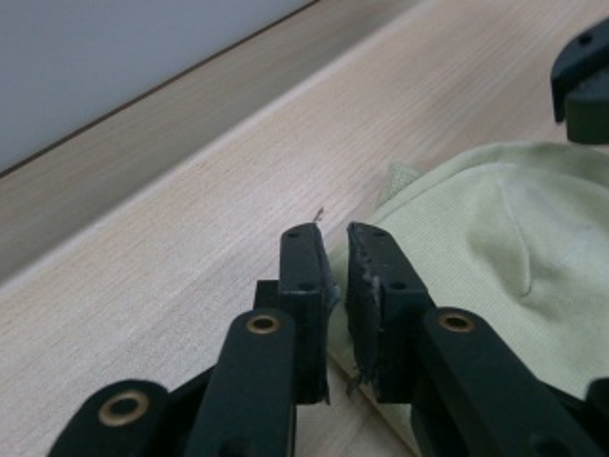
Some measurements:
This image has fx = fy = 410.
Q1. What's the camera's distance to the cloth at (543, 248) in centimetres?
A1. Close to 10.8 cm.

Q2. How far is point (341, 398) from where the picture was taken in centimetres?
A2. Approximately 10.6 cm.

Q3. Could you estimate how far point (103, 115) is from the camera in centimetres?
A3. I'd estimate 14.3 cm.

